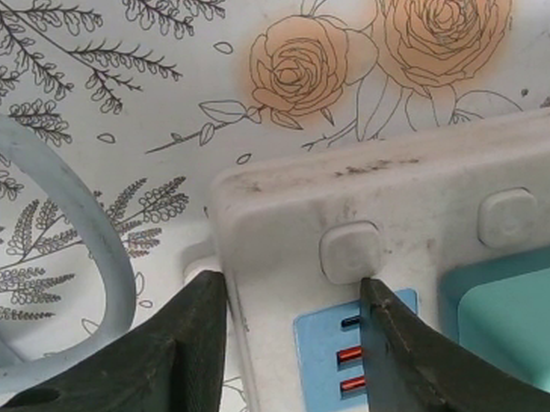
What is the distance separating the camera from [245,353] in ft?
0.49

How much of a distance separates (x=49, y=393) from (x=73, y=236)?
0.09 metres

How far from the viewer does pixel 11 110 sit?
146mm

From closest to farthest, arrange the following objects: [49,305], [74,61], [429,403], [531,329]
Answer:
[429,403], [531,329], [74,61], [49,305]

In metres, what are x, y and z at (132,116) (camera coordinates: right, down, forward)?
(-0.036, -0.023, 0.152)

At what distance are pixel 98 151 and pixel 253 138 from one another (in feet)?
0.13

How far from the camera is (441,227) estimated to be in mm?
145

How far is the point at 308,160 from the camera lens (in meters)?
0.15

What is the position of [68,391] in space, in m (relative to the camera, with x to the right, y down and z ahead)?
(-0.026, 0.024, 0.076)

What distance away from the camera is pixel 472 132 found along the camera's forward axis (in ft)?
0.52

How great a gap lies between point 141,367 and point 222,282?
0.180 ft

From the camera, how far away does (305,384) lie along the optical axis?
155mm

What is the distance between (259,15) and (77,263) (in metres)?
0.08

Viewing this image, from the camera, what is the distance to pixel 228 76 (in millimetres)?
153

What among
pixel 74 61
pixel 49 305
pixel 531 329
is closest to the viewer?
pixel 531 329

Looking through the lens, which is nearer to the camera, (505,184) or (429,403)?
(429,403)

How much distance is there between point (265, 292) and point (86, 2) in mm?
81

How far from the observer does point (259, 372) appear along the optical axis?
0.15 meters

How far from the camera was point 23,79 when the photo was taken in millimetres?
144

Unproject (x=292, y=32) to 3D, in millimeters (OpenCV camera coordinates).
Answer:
(5, -45, 152)

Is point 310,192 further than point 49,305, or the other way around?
point 49,305

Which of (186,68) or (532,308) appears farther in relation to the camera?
(186,68)

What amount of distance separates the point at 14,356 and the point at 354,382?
3.77 inches
